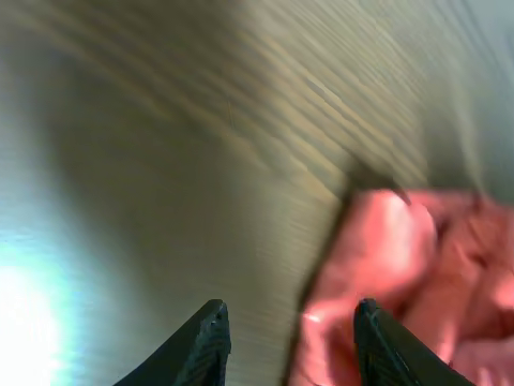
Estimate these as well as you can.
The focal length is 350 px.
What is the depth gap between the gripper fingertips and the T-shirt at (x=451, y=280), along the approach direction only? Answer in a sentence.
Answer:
Along the gripper's pointing direction, the T-shirt at (x=451, y=280) lies ahead of the fingertips by 11.2 centimeters.
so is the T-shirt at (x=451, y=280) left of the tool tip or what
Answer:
No.
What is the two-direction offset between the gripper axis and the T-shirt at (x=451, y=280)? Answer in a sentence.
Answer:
The alignment correction needed for the T-shirt at (x=451, y=280) in the gripper's own frame is 10.6 centimeters right and 8.1 centimeters down.
